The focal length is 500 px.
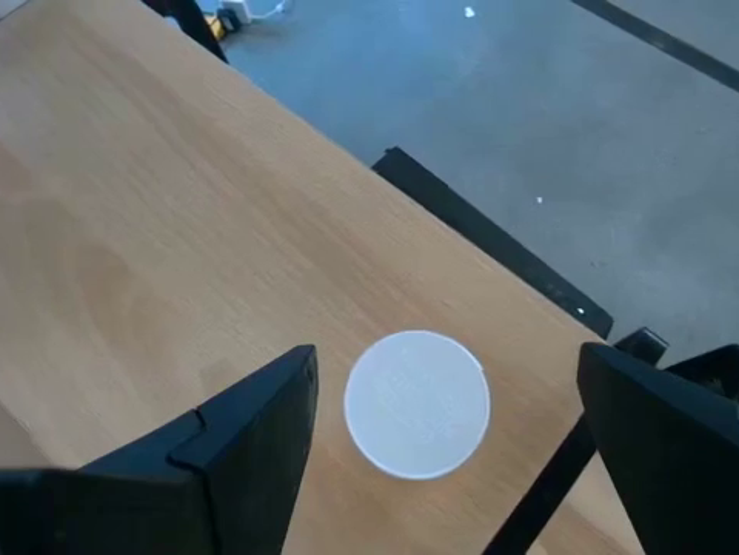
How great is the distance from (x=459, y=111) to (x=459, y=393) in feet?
4.79

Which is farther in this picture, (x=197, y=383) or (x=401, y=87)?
(x=401, y=87)

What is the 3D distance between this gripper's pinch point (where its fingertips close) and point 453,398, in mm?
47

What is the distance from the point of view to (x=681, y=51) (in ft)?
4.89

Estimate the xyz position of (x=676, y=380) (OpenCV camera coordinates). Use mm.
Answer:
(53, 18, 82)

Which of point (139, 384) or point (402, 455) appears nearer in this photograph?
point (402, 455)

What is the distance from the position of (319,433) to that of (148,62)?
0.767 ft

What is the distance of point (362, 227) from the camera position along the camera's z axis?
9.79 inches

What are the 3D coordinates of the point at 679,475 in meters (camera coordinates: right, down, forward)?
(0.046, 0.029, 0.070)

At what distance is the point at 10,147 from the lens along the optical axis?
0.933 feet

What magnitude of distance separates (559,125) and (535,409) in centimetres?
141.5

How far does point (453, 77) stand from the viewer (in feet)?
5.03

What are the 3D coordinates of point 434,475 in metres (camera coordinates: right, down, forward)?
(0.019, 0.057, 0.144)

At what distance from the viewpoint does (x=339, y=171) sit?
261mm

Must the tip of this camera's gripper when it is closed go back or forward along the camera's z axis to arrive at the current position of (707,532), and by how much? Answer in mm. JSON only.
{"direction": "back", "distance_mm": 43}

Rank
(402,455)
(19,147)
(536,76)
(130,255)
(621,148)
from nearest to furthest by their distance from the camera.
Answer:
1. (402,455)
2. (130,255)
3. (19,147)
4. (621,148)
5. (536,76)

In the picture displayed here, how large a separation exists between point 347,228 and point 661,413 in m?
0.19

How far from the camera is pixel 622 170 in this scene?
1.37 meters

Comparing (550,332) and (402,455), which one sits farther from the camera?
(550,332)

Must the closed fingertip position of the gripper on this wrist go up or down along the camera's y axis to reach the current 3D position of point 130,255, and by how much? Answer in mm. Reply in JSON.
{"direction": "up", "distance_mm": 29}

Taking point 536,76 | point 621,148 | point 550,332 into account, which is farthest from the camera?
point 536,76

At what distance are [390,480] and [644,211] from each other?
136.2 centimetres

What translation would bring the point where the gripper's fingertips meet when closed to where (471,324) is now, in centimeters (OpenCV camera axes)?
(2.8, 0.3, 11.9)

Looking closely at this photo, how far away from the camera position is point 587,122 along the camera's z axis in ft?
4.70

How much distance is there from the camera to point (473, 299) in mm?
231

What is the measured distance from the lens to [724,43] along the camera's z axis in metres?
1.49

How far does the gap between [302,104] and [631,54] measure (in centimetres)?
104.4
